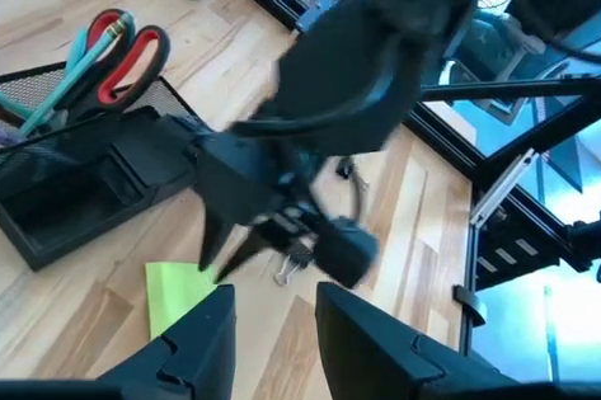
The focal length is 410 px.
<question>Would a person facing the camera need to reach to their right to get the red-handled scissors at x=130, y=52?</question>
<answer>yes</answer>
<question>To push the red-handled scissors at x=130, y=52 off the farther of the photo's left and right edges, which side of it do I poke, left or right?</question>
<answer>left</answer>
